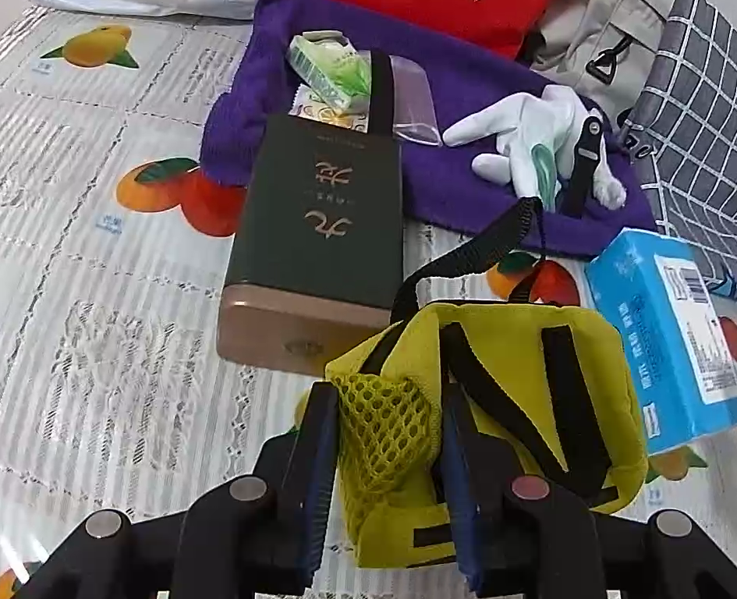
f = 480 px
Prompt: So which is further, the surface at 671,61 or the surface at 68,499?
Response: Probably the surface at 671,61.

Prompt: Guess how far the surface at 160,167 is from the lens. Use mm.
Response: 275 millimeters from the camera.

Prompt: Could you work out the distance between the surface at 671,61 and the surface at 394,95 in mm?
Response: Just about 284 millimeters.

Prompt: How far would I have to move to get from the surface at 236,443 to the surface at 160,167 in a straight line in mm?
Response: I'd say 176 millimeters.

